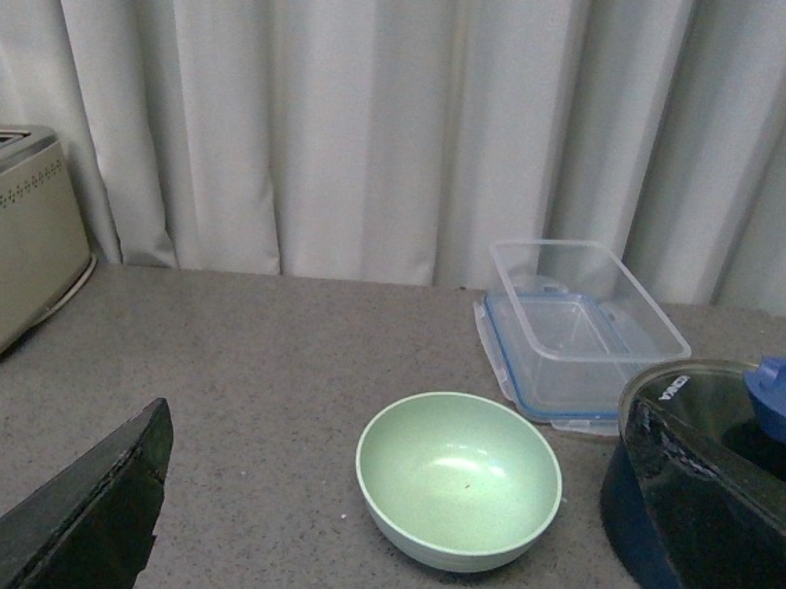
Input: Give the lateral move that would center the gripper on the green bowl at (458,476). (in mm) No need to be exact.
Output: right by 79 mm
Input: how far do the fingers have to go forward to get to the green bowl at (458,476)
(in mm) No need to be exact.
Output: 215 mm
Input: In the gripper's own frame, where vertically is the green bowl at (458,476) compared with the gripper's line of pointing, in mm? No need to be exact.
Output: down by 263 mm
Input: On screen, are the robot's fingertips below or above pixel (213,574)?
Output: above
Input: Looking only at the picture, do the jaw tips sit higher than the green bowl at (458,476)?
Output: yes
